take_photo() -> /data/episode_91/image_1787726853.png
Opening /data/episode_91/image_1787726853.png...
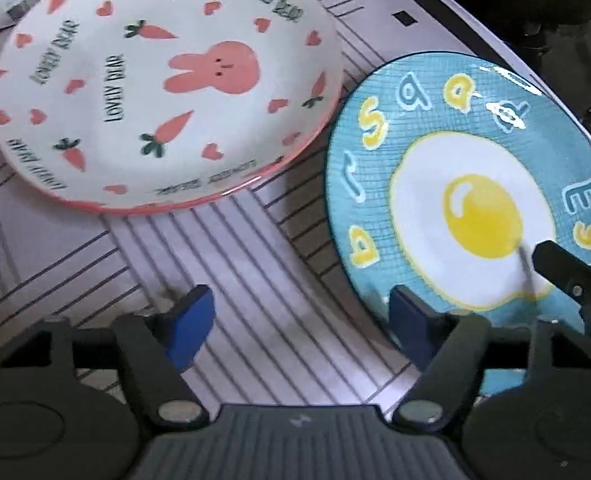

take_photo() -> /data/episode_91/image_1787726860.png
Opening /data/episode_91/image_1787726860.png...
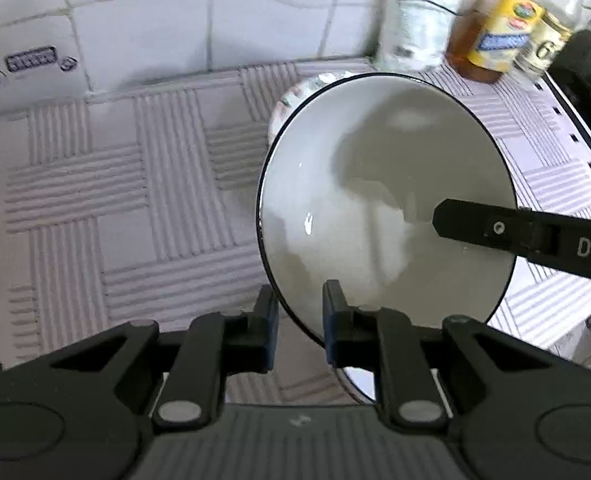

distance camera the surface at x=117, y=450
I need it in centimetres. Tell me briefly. The surface at x=117, y=450 is at a depth of 5.3 centimeters.
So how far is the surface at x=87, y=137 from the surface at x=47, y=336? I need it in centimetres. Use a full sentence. In the real scene, the surface at x=87, y=137 and the surface at x=47, y=336 are separated by 21.4 centimeters, point to point.
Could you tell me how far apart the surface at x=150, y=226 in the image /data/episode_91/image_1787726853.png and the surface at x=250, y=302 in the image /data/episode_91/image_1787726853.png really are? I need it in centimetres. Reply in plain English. Straight-line distance, the surface at x=150, y=226 in the image /data/episode_91/image_1787726853.png to the surface at x=250, y=302 in the image /data/episode_91/image_1787726853.png: 6.1 centimeters.
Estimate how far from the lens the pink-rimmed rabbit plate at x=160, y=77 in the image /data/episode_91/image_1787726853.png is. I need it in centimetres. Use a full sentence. In camera coordinates, the pink-rimmed rabbit plate at x=160, y=77 in the image /data/episode_91/image_1787726853.png has a depth of 21.7 centimeters.
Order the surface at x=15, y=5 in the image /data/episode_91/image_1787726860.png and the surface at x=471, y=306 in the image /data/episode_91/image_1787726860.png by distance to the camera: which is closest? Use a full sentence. The nearer to the camera, of the surface at x=15, y=5 in the image /data/episode_91/image_1787726860.png and the surface at x=471, y=306 in the image /data/episode_91/image_1787726860.png, is the surface at x=471, y=306 in the image /data/episode_91/image_1787726860.png.
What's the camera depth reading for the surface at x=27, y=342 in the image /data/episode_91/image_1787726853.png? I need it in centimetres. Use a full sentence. By my estimate, the surface at x=27, y=342 in the image /data/episode_91/image_1787726853.png is 7.9 centimeters from the camera.
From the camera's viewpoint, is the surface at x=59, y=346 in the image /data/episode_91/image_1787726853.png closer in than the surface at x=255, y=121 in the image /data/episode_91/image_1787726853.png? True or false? true
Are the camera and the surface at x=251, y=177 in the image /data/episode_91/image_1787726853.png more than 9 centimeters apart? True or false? true
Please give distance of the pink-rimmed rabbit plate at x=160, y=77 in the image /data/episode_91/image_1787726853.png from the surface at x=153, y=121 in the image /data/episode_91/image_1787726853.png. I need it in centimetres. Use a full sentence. Going straight from the pink-rimmed rabbit plate at x=160, y=77 in the image /data/episode_91/image_1787726853.png to the surface at x=153, y=121 in the image /data/episode_91/image_1787726853.png covers 3.1 centimeters.
